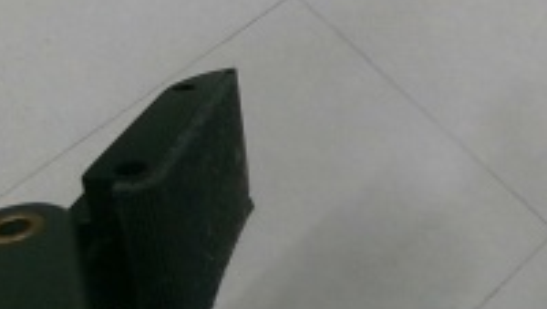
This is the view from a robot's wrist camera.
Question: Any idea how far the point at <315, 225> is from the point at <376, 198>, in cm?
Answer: 1.5 centimetres

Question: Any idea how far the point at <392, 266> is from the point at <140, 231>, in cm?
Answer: 6.3 centimetres

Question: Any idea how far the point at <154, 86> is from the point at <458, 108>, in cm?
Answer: 7.7 centimetres

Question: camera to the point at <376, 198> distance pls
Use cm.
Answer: 13.4 centimetres

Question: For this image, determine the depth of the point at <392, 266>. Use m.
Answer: 0.126 metres

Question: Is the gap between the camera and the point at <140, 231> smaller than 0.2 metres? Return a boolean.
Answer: true

